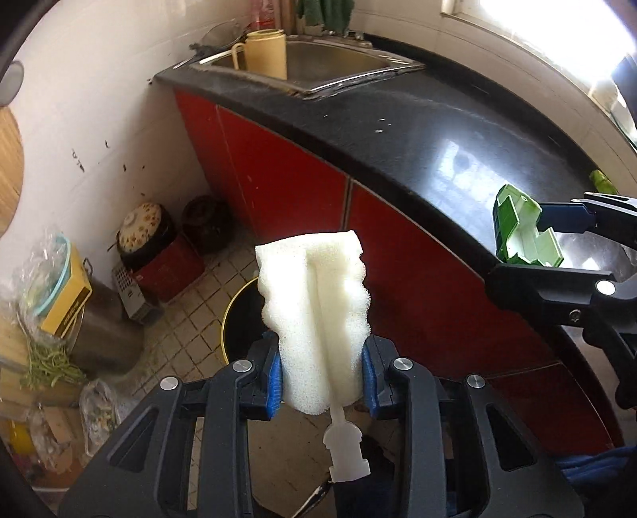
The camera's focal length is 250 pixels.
Of the yellow jug at pixel (265, 54) and the steel sink at pixel (339, 68), the one in front from the camera's view is the yellow jug.
Along the optical axis, the red crate at pixel (167, 263) lies beyond the surface at (423, 386) by 0.726 metres.
The surface at (272, 360) sits 0.082 metres from the camera.
The surface at (202, 185) lies at roughly 0.978 metres from the camera.
From the lens, the black countertop at pixel (418, 132) is about 0.249 metres away.
A straight line from the steel sink at pixel (339, 68) to the black countertop at pixel (418, 132) would be 0.450 metres long.
Of the pair the surface at (373, 432) and the surface at (223, 69), the one farther out is the surface at (373, 432).
Relative to the camera, the surface at (219, 393) sits at a depth of 0.062 metres.
